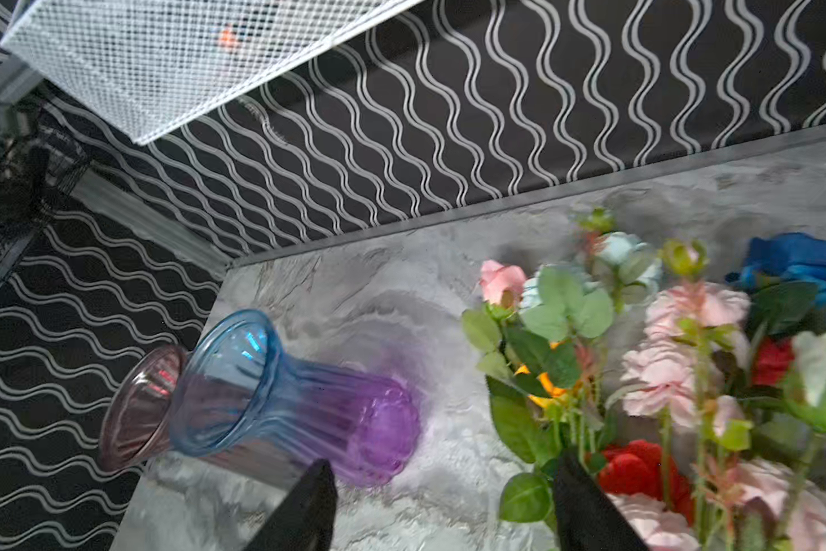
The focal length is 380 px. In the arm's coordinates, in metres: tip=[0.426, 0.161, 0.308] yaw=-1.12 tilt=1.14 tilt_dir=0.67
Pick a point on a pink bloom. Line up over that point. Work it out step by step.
Pink bloom: at (660, 527)
Spot straight below the gripper: (605, 537)
Offset right in the image ≈ 0.044 m
Offset up in the image ≈ 0.002 m
Image right, in the arm's axes = (cos(yaw), sin(yaw)) = (cos(-1.12), sin(-1.12)) = (0.436, -0.900)
Image up, in the arm's axes = (-sin(yaw), cos(yaw)) = (0.900, 0.436)
Move = offset right × image right + offset up × image up = 0.044 × (0.436, -0.900) + 0.002 × (0.900, 0.436) = (0.021, -0.039) m
Goal = tip + move = (0.426, 0.161) + (0.021, -0.039) = (0.447, 0.122) m
Distance to move = √(0.021² + (-0.039)²) = 0.044 m
Lined up to begin with (within 0.02 m)? 0.044 ≥ 0.02, so no
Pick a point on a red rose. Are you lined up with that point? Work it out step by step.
Red rose: at (773, 354)
Spot straight below the gripper: (605, 537)
Offset right in the image ≈ 0.149 m
Offset up in the image ≈ 0.102 m
Image right, in the arm's axes = (cos(yaw), sin(yaw)) = (cos(-1.12), sin(-1.12)) = (0.436, -0.900)
Image up, in the arm's axes = (-sin(yaw), cos(yaw)) = (0.900, 0.436)
Move = offset right × image right + offset up × image up = 0.149 × (0.436, -0.900) + 0.102 × (0.900, 0.436) = (0.157, -0.090) m
Goal = tip + move = (0.426, 0.161) + (0.157, -0.090) = (0.583, 0.071) m
Distance to move = √(0.157² + (-0.090)²) = 0.181 m
Lined up (within 0.02 m)? 0.181 ≥ 0.02, so no
